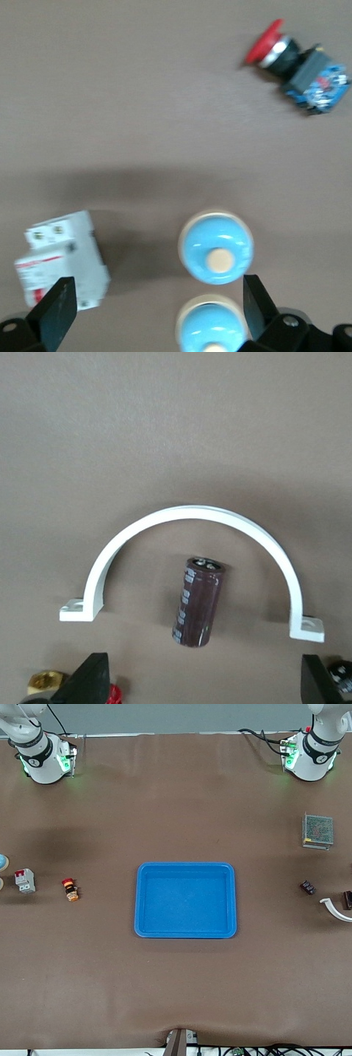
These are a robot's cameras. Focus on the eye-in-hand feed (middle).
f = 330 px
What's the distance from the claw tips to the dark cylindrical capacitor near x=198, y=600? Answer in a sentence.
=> It measures 7.4 centimeters.
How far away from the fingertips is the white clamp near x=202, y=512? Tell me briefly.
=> Something like 10.6 centimeters.
